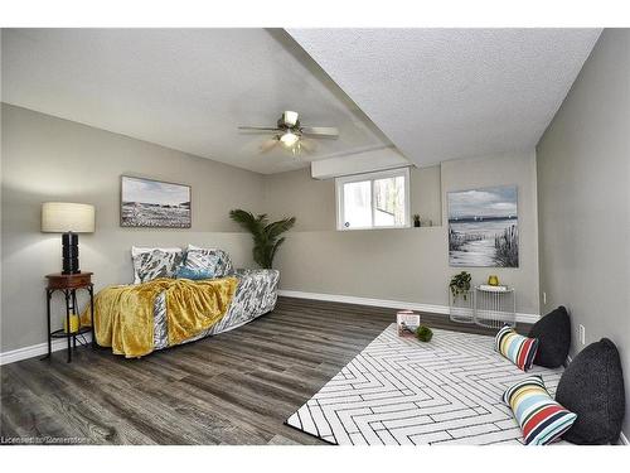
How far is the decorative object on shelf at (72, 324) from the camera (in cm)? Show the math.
Edges: (71, 313), (72, 332)
Real size ≈ 19.4 cm
Size in pixels = √((72 - 71)² + (332 - 313)²) = 19 px
Focal length ≈ 260 px
Distance = focal length · real size / size in pixels = 260 · 19.4 / 19 = 265.5 cm
